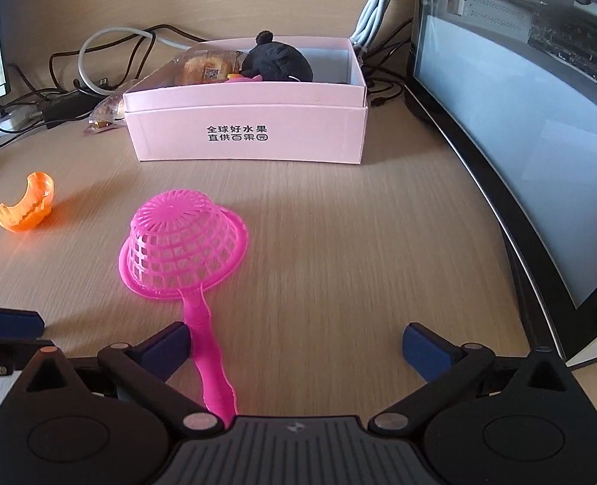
Of the wrapped pastry at <204, 68> and the pale wood-grain desk at <334, 239>, the one sitting further away is the wrapped pastry.
From the camera's viewpoint, the closer of the toy strainer at <180, 248> and the black plush toy at <278, 61> is the toy strainer.
The curved monitor at <530, 131> is at a depth of 148 millimetres.
